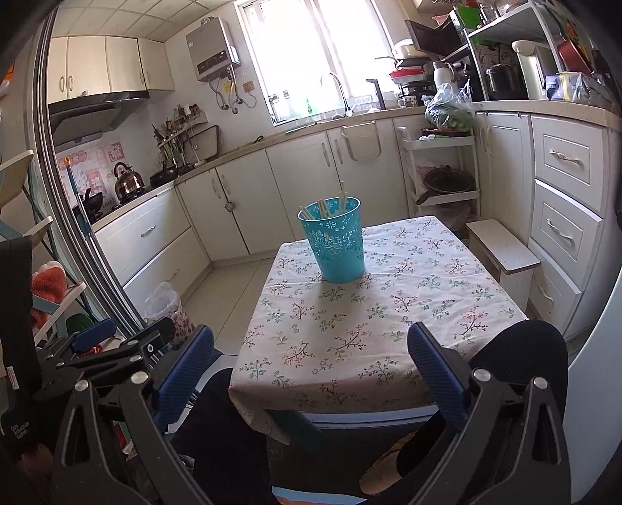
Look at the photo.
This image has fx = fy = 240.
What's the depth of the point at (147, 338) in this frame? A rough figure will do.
Approximately 13 centimetres
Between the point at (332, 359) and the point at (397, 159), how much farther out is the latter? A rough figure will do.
Approximately 83 centimetres
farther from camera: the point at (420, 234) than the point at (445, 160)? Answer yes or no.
No
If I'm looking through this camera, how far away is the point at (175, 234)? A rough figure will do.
Approximately 146 centimetres
